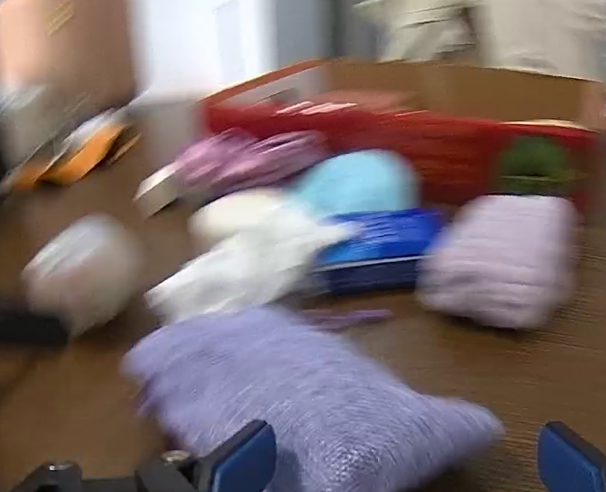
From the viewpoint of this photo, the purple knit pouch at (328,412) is 148mm away.
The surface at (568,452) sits 99mm from the camera.
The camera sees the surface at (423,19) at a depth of 1126mm.
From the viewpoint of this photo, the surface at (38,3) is 675mm away.
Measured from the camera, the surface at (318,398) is 157mm away.
